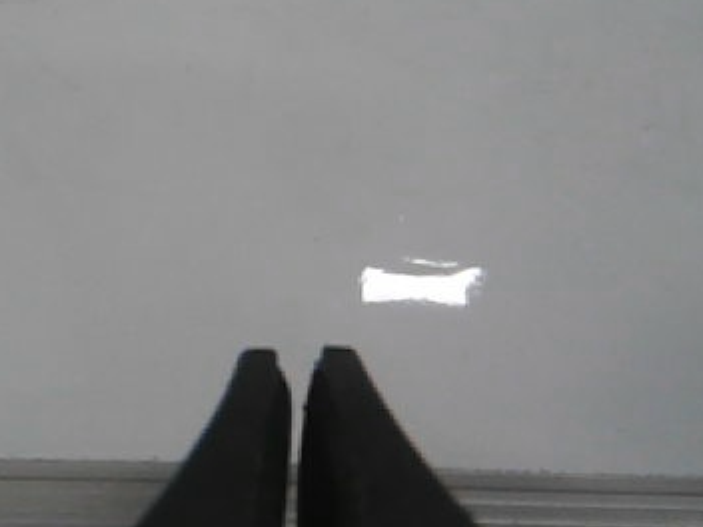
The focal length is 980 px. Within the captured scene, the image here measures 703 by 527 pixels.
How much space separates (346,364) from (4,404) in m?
0.086

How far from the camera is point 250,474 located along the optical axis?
0.284 feet

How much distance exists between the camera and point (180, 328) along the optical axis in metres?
0.171

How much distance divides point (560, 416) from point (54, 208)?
0.306 feet

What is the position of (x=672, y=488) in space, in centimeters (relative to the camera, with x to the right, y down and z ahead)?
(5.3, 3.7, 17.5)

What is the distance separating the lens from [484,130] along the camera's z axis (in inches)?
6.71

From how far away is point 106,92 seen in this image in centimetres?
16.8

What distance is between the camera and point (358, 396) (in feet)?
0.333

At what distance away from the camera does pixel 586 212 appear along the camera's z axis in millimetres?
172

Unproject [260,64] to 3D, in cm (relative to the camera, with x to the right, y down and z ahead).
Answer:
(-1.6, -3.5, 16.9)

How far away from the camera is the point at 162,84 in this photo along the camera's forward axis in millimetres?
168

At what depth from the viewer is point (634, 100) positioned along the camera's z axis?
0.560ft

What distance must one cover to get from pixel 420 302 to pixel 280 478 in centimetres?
8.7

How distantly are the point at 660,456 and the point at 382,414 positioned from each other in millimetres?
92

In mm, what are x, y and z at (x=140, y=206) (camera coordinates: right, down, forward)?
(-37, -10, 170)

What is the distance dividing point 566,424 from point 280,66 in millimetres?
78

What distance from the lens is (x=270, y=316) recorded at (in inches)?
6.77

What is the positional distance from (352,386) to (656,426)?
0.288 ft
